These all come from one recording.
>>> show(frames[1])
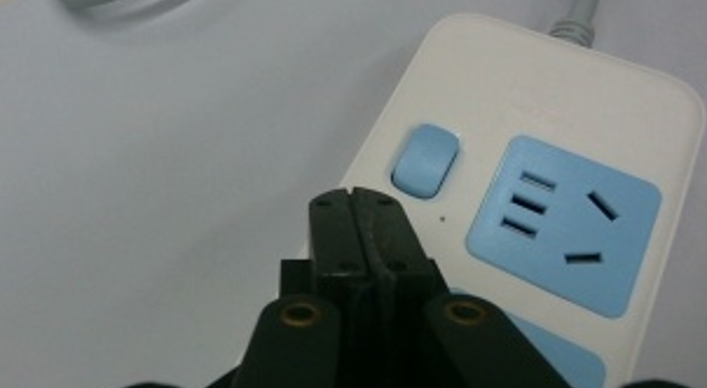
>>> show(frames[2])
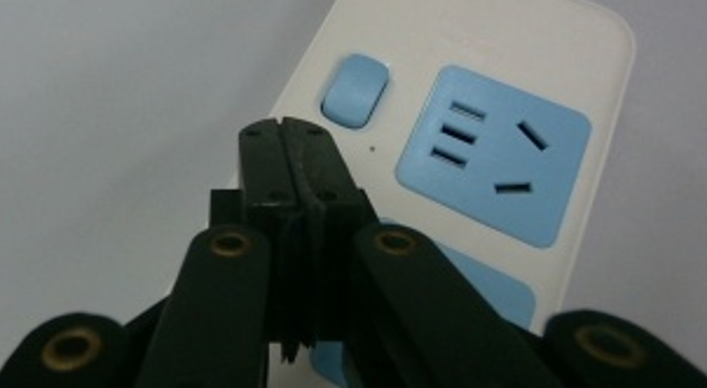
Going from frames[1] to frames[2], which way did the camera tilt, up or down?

Down.

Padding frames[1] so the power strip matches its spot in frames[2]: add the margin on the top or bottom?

Bottom.

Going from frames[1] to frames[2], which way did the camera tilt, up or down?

Down.

